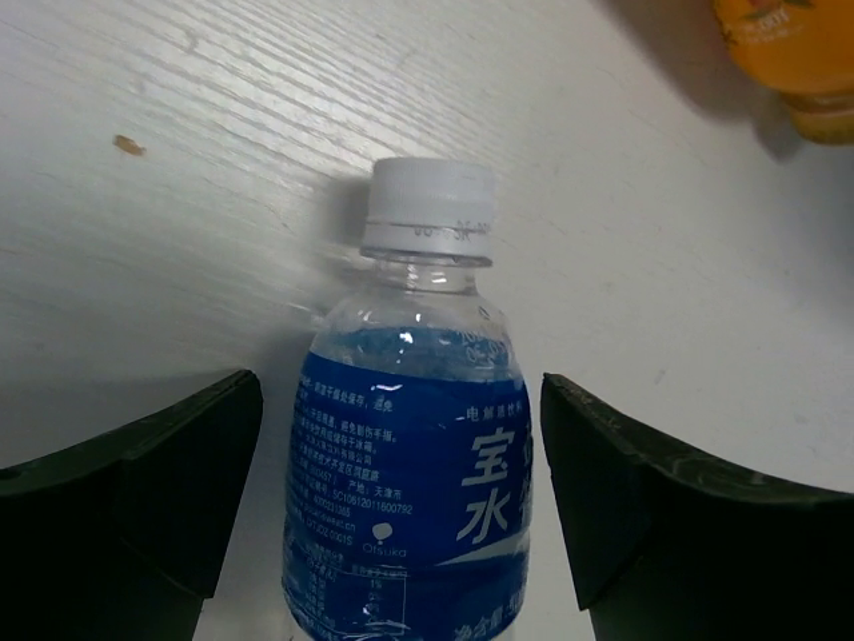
If a sonar at the camera pinged, whose echo would come back first, the blue-labelled bottle @ x=407, y=521 or the orange bottle @ x=793, y=46?
(1) the blue-labelled bottle
(2) the orange bottle
(1) the blue-labelled bottle
Suppose the blue-labelled bottle @ x=407, y=521 was accidentally set down in the orange bottle @ x=793, y=46's spot. To return it, should it go left or right in this view?
(1) left
(2) right
(1) left
With x increasing toward the image's left edge, which of the blue-labelled bottle @ x=407, y=521 or the orange bottle @ x=793, y=46 has the larger x?
(1) the orange bottle
(2) the blue-labelled bottle
(2) the blue-labelled bottle
To get the orange bottle @ x=793, y=46 sharp after focusing on the blue-labelled bottle @ x=407, y=521, would the focus have to move farther out?
(1) no
(2) yes
(2) yes
